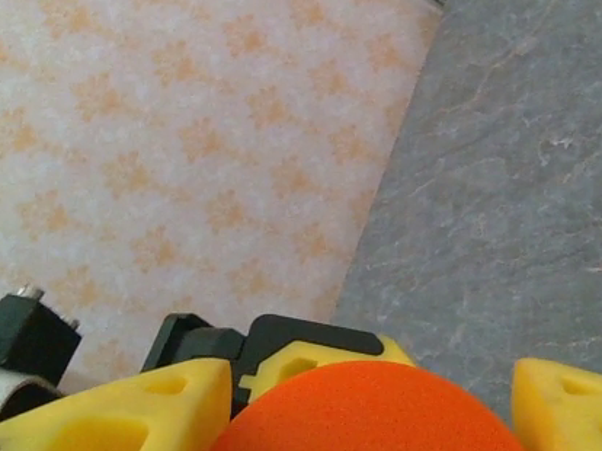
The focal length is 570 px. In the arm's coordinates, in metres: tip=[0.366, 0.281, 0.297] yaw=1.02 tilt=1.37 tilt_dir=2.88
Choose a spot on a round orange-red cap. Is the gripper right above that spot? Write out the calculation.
Round orange-red cap: at (355, 442)
Spot straight below the gripper: right of the picture
Gap right in the picture ≈ 0.011 m (measured in the arm's xy plane; from this camera angle, the point appears left of the landing spot)
Gap up in the picture ≈ -0.014 m
Picture right, in the arm's axes = (cos(yaw), sin(yaw)) = (cos(1.02), sin(1.02)) = (0.523, 0.852)
Picture up, in the arm's axes = (-sin(yaw), cos(yaw)) = (-0.852, 0.523)
Move = gap right · picture right + gap up · picture up = 0.011 · (0.523, 0.852) + (-0.014) · (-0.852, 0.523) = (0.018, 0.002) m
Goal = tip + move = (0.366, 0.281) + (0.018, 0.002) = (0.384, 0.283) m
Length of the move = √(0.018² + 0.002²) = 0.018 m
Lined up (within 0.02 m)? 0.018 < 0.02, so yes
